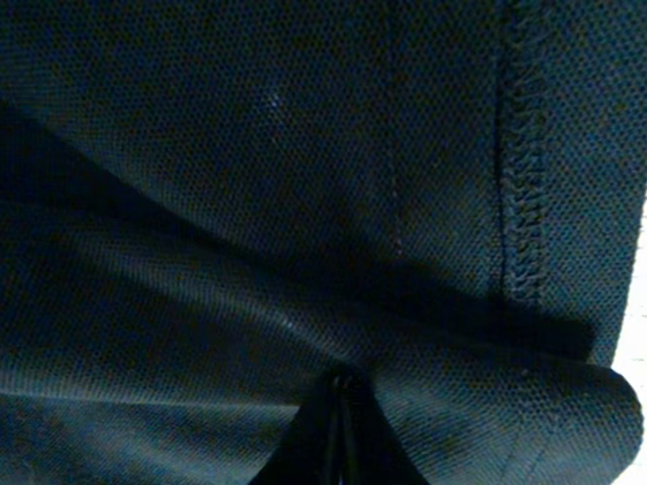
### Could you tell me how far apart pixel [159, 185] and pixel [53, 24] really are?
1.2 in

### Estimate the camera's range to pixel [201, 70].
2.8 in

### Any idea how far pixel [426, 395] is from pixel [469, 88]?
2.2 in

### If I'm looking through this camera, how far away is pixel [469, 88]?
2.5 in

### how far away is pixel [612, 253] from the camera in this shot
2.8 in

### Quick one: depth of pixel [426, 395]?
3.3 in

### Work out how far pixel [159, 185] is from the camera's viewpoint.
3.3 in

